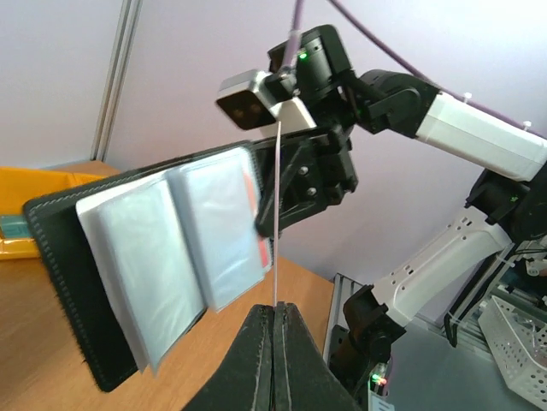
Query: am i right that the point at (191, 96) is further from camera than the point at (445, 119)
(Y/N)
Result: Y
Query: What's the depth to the point at (350, 288), in cm? Leave out the unit.
Result: 81.5
Query: Checking: how far is the point at (415, 158) from my camera right now, in cm? Leave out the unit.
Result: 72.8
